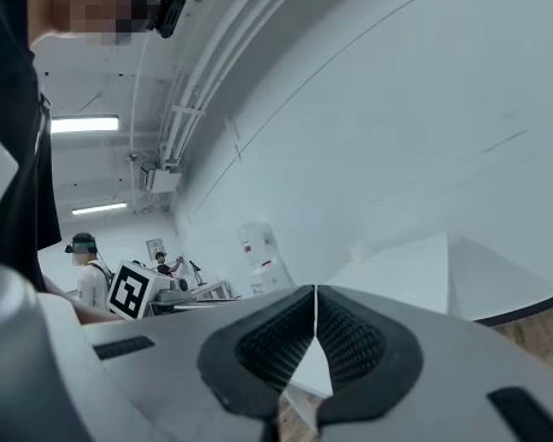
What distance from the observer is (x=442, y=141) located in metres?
0.623

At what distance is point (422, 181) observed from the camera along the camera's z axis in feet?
2.501

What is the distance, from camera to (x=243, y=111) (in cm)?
176.4

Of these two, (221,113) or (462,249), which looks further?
(221,113)

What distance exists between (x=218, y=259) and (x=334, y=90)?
277.7 cm

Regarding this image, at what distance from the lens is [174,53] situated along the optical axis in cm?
161.8

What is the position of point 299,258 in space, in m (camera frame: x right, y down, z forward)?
(0.194, 0.332, 1.610)

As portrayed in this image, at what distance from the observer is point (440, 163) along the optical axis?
66.5 centimetres

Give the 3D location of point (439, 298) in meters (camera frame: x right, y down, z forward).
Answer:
(0.404, 0.225, 0.349)

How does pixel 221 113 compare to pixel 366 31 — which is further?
pixel 221 113

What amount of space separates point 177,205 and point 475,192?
15.829 ft

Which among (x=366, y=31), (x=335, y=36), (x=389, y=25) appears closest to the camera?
(x=389, y=25)

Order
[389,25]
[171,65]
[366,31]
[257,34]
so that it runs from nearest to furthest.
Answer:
[389,25]
[366,31]
[257,34]
[171,65]

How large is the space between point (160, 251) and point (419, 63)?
18.324 ft

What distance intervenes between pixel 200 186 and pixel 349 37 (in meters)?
2.794

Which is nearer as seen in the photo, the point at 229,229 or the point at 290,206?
the point at 290,206

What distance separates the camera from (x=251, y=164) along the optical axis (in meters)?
1.822

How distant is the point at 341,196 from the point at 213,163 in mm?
1927

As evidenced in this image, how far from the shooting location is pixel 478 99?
408mm

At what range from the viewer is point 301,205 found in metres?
1.448

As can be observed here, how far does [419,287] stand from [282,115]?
1.510 meters

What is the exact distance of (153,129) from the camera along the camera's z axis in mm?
2638

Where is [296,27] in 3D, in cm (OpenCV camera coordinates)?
(7.6, -167.2, 105.5)
